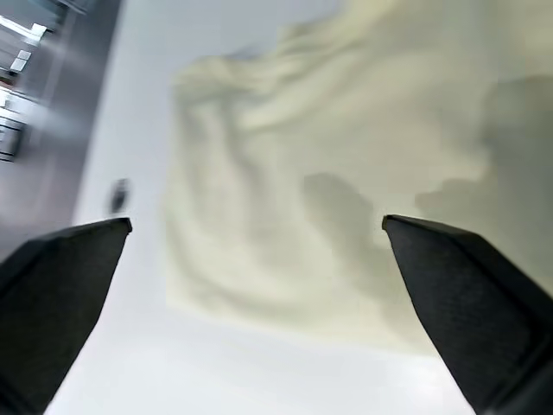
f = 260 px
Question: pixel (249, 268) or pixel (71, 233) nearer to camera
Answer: pixel (71, 233)

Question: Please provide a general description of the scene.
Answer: A pale cream piece of fabric lies on a white surface, with two dark gripper fingers reaching in from the left and right edges. A small dark spot or object is visible on the left part of the white surface, and a grey floor appears in the upper left corner. The image is somewhat blurred.

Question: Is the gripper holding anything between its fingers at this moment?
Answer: No, the gripper's fingers are apart and nothing is held between them.

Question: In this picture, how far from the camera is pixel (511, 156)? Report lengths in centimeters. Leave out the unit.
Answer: 12.6

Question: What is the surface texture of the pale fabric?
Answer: The fabric is wrinkled, with soft folds and creases, particularly toward its upper left part.

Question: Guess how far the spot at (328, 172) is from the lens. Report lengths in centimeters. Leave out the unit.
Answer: 18.7

